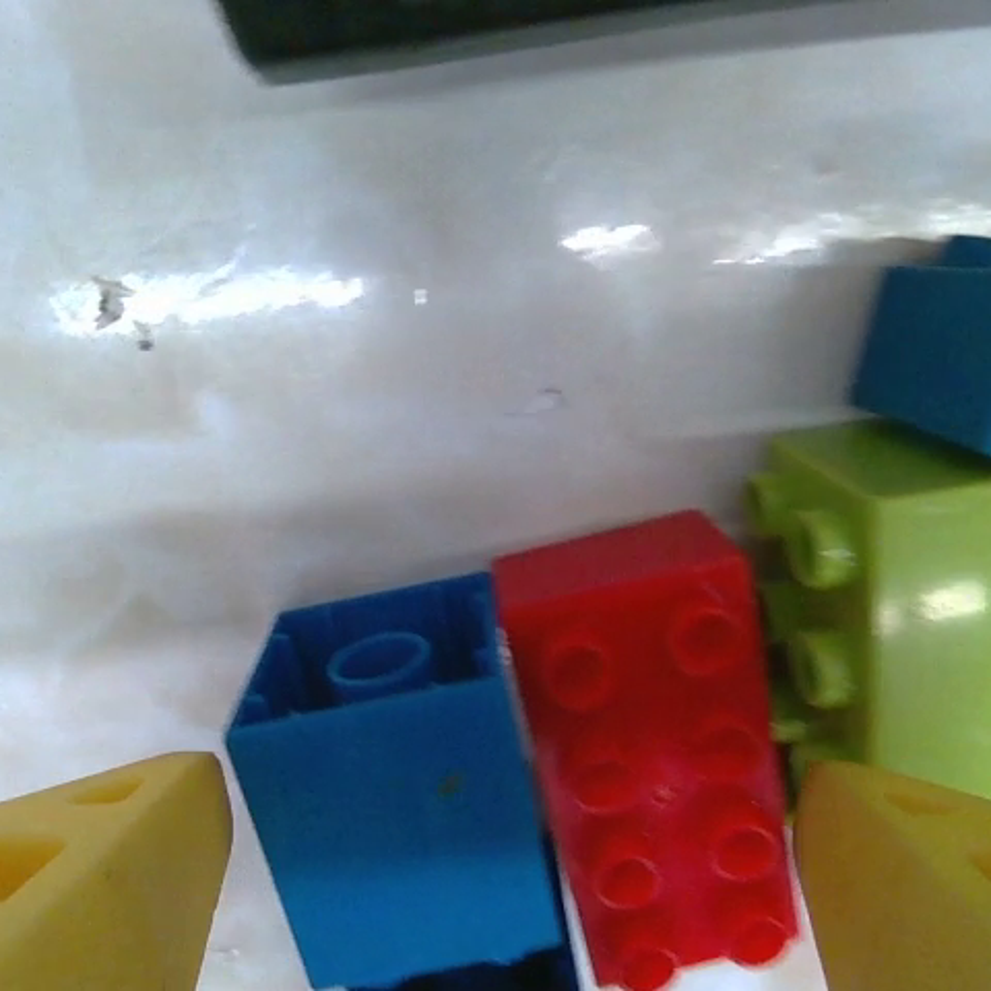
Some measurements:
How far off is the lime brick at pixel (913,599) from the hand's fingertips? From the fingertips, the distance to the lime brick at pixel (913,599) comes to 2.0in.
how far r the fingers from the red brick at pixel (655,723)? Distance from the claw tips to the red brick at pixel (655,723) is estimated at 0.9in.
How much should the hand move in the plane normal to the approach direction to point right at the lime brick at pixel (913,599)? The in-plane displacement from the gripper axis to the lime brick at pixel (913,599) amounts to 1.7in right and 0.9in up.
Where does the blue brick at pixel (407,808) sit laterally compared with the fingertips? Lining my fingers up with the blue brick at pixel (407,808) takes a sideways move of 0.5in left.
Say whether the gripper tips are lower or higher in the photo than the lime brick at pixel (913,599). In the photo, the gripper tips appear lower than the lime brick at pixel (913,599).
